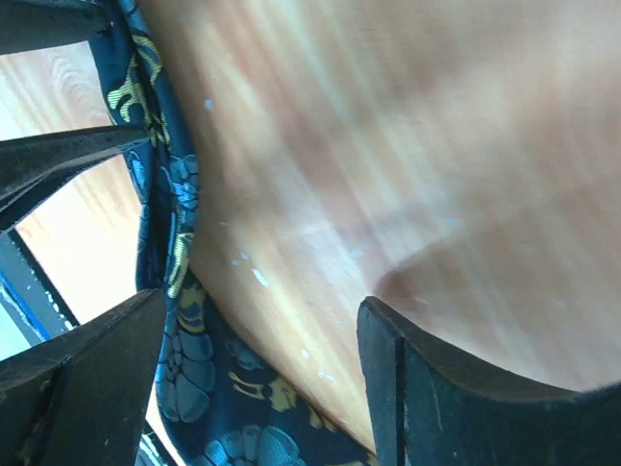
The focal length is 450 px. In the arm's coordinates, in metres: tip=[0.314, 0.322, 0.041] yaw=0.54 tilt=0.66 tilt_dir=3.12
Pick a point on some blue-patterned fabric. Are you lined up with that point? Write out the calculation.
Blue-patterned fabric: at (263, 448)
Going straight down, the gripper lands at: (298, 265)
Offset right in the image ≈ 0.000 m
Offset up in the image ≈ -0.078 m
Image right, in the arm's axes = (cos(yaw), sin(yaw)) = (cos(0.54), sin(0.54)) = (0.858, 0.514)
Image up, in the arm's axes = (-sin(yaw), cos(yaw)) = (-0.514, 0.858)
Move = offset right · image right + offset up · image up = 0.000 · (0.858, 0.514) + (-0.078) · (-0.514, 0.858) = (0.040, -0.067) m
Target = tip + move = (0.314, 0.322) + (0.040, -0.067) = (0.354, 0.255) m
Length of the move = √(0.040² + (-0.067)²) = 0.078 m
Lined up (within 0.02 m)? 0.078 ≥ 0.02, so no
